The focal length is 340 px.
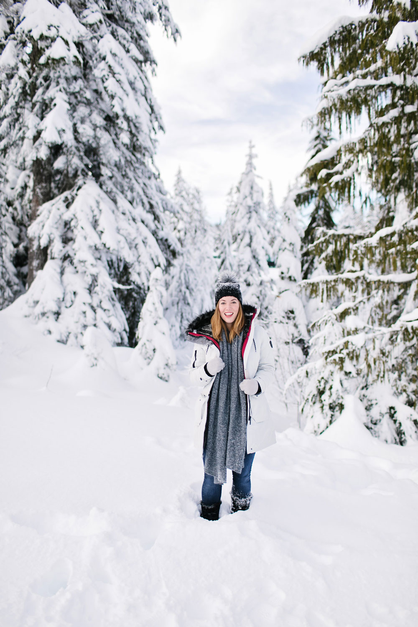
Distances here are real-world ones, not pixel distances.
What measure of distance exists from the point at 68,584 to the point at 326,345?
531 cm

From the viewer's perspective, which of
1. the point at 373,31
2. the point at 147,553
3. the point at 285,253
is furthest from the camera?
the point at 285,253

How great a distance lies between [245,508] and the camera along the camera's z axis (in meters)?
2.85

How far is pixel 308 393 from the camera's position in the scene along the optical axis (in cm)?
652

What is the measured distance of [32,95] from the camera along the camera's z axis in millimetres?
9469

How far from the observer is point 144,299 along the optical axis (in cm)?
1199

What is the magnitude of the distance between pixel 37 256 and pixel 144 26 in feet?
24.9

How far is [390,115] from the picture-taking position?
14.6ft

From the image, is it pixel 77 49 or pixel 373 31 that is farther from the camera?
pixel 77 49

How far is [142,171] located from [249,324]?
34.1 ft

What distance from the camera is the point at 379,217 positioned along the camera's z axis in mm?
6246

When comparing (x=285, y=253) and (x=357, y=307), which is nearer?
(x=357, y=307)

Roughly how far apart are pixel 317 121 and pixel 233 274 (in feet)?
11.7

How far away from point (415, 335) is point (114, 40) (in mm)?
10149

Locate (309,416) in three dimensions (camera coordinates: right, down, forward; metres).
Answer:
(1.94, 2.00, 6.57)

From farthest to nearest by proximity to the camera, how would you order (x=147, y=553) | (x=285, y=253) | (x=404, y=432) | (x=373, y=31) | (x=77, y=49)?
(x=285, y=253), (x=77, y=49), (x=404, y=432), (x=373, y=31), (x=147, y=553)

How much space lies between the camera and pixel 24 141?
9.96 m

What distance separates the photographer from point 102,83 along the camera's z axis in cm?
941

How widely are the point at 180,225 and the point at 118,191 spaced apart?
10418mm

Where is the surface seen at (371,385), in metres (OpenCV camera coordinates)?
(2.90, 1.29, 6.05)

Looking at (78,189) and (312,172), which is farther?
(78,189)

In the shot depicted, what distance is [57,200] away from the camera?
951 centimetres

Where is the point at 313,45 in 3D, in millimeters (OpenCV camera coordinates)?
(1455, -3742, 4730)
